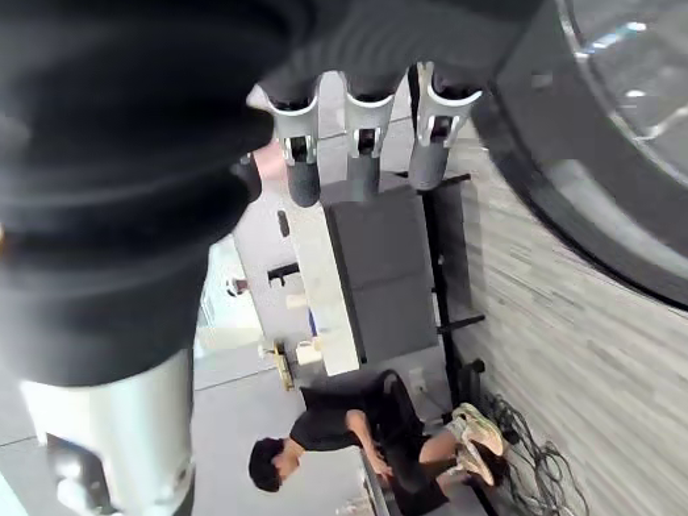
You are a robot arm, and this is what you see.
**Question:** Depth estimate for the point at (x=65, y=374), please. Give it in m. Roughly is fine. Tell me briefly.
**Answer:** The point at (x=65, y=374) has a depth from the camera of 0.07m.

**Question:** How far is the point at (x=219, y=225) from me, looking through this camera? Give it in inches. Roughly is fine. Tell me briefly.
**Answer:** From the viewpoint of this photo, the point at (x=219, y=225) is 3in away.

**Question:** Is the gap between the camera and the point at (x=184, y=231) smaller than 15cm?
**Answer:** Yes.

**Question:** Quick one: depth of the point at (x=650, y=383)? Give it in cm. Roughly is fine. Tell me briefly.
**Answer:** The point at (x=650, y=383) lies at roughly 121cm from the camera.

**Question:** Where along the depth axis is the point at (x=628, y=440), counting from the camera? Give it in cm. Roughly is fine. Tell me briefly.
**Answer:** The z-distance from the camera to the point at (x=628, y=440) is 135cm.

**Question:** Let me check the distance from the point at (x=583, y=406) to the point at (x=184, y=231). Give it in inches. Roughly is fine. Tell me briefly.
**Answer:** The point at (x=184, y=231) lies at a distance from the point at (x=583, y=406) of about 69in.

